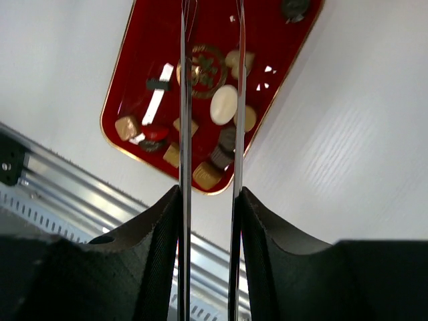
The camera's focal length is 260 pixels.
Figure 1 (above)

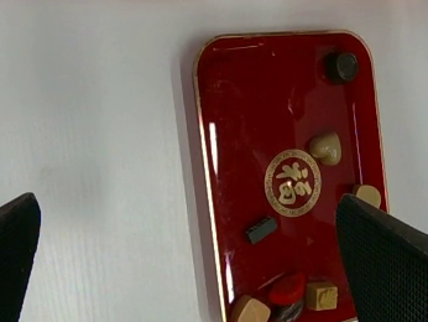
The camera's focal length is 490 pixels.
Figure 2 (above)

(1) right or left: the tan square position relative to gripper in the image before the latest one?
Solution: left
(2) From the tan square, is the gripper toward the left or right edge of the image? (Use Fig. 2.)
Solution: left
